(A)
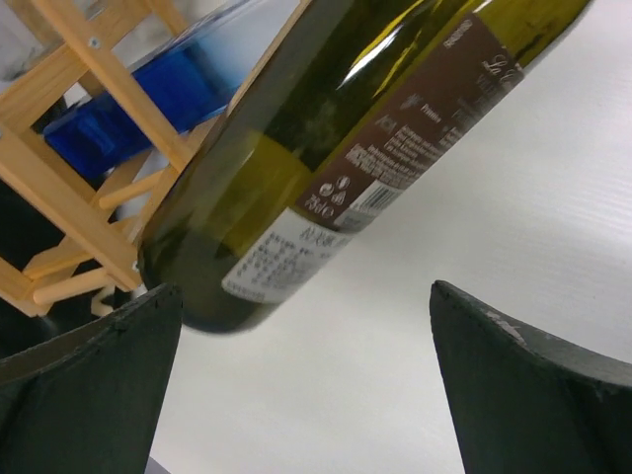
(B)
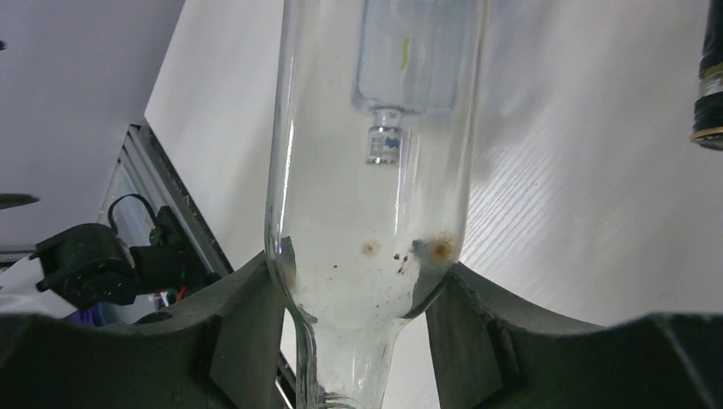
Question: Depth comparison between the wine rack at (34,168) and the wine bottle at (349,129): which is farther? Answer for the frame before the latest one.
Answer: It's the wine rack.

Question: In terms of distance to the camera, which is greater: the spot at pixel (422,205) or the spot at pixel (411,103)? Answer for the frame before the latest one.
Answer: My answer is the spot at pixel (422,205).

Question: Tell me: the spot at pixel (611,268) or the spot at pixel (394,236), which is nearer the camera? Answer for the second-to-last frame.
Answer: Looks like the spot at pixel (611,268).

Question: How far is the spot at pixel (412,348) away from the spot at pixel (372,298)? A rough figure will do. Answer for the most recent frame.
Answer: It's about 20 centimetres.

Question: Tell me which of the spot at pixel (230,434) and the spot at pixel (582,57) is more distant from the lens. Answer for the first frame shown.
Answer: The farther one is the spot at pixel (230,434).

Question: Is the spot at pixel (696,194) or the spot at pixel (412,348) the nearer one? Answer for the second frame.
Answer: the spot at pixel (696,194)

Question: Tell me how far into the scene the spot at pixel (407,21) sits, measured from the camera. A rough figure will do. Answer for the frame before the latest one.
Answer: 13 centimetres.

